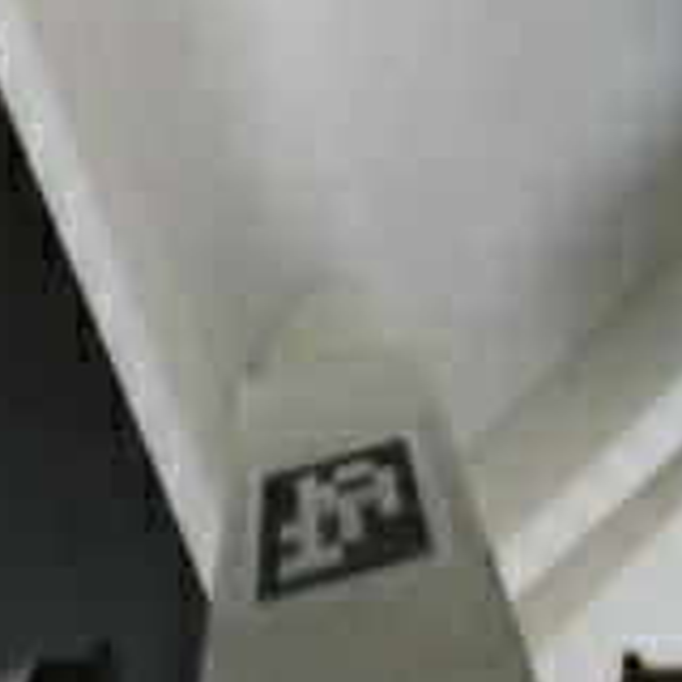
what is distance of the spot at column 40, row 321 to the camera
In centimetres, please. About 13.9 centimetres.
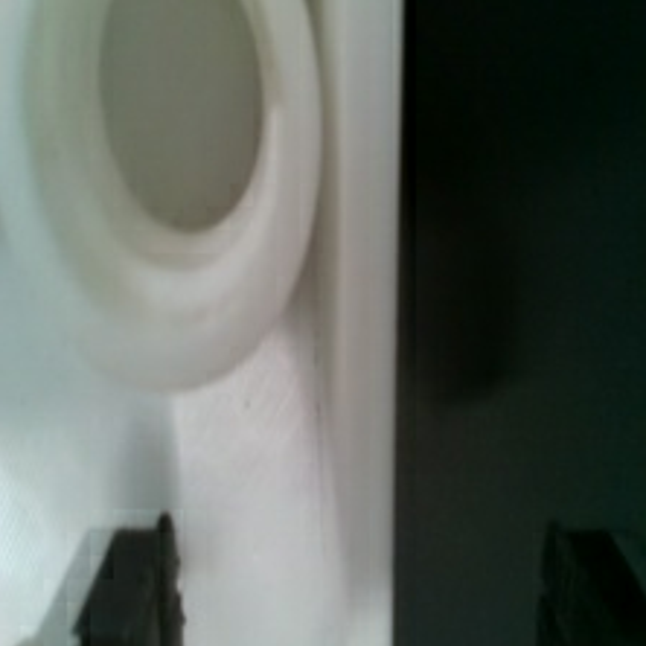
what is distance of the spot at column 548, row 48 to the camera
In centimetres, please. About 9.1 centimetres.
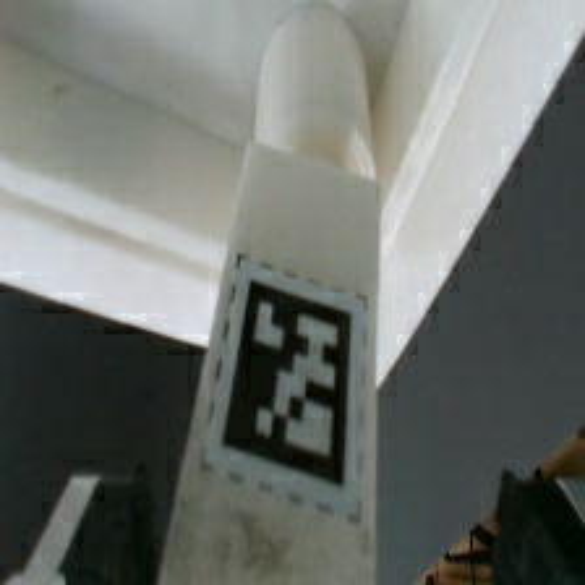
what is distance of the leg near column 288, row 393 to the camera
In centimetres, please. About 7.4 centimetres.
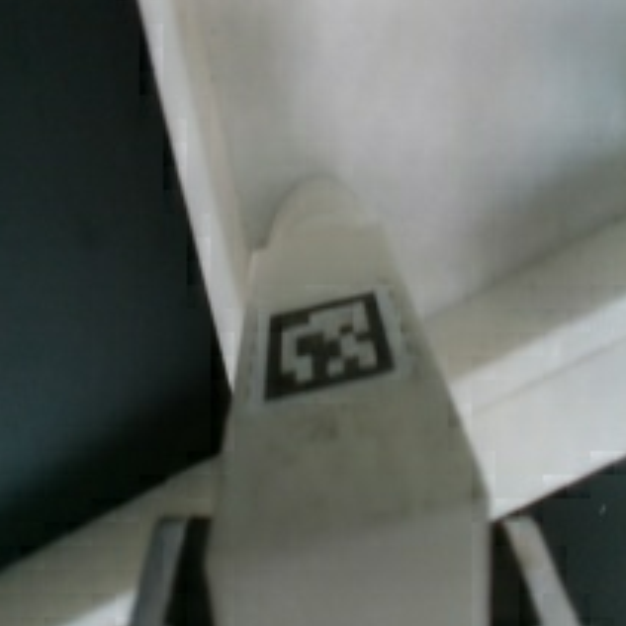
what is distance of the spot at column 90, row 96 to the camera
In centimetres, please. About 13.4 centimetres.
